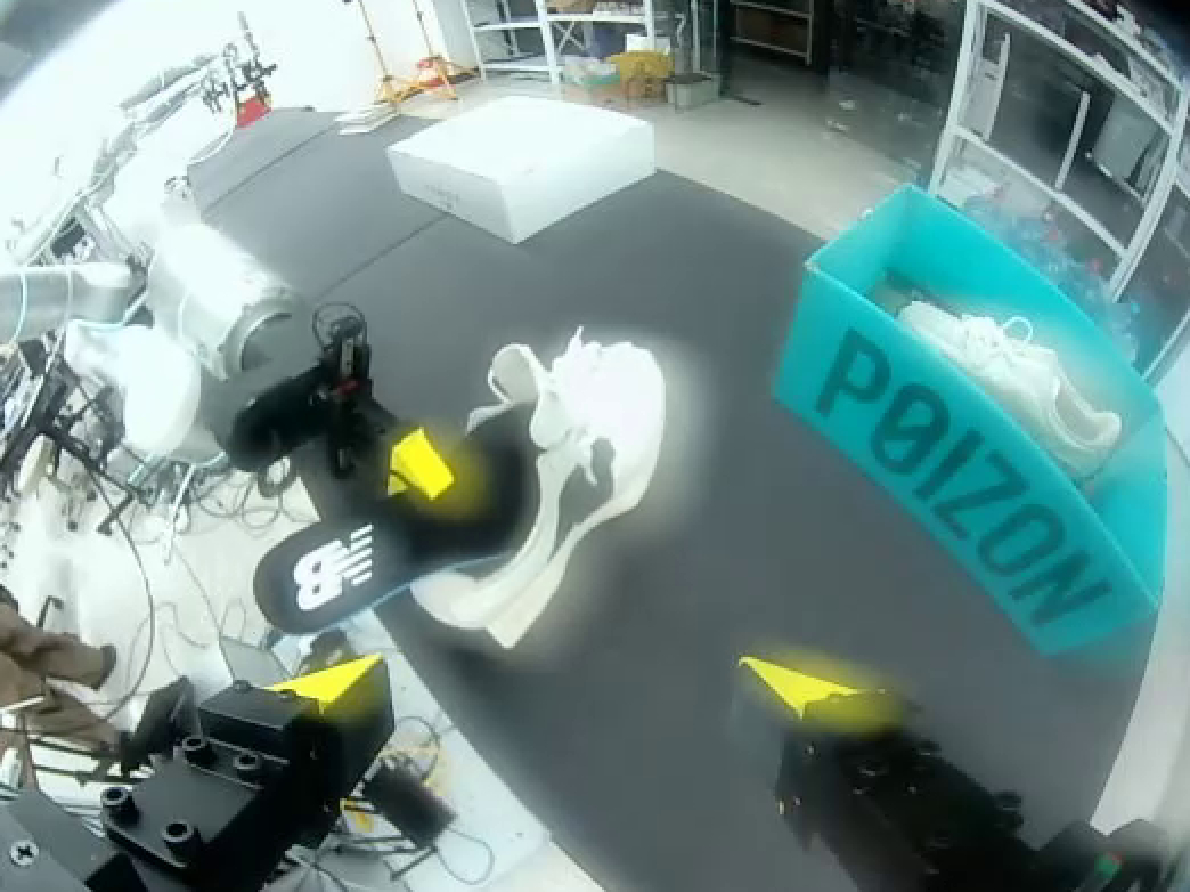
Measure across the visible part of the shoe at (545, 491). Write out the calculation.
Physical size ≈ 24.5 cm
Opposite edges: (497, 636), (596, 342)
Size in pixels = √((596 − 497)² + (636 − 342)²) = 310 px
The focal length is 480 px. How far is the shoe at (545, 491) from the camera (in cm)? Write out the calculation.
Depth = focal length × physical size / size in pixels = 480 × 24.5 / 310 = 37.9 cm
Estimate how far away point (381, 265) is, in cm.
63.1
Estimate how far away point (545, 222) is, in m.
0.601
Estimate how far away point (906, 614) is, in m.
0.321
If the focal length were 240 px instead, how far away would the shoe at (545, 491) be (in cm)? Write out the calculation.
Depth = focal length × physical size / size in pixels = 240 × 24.5 / 310 = 19.0 cm
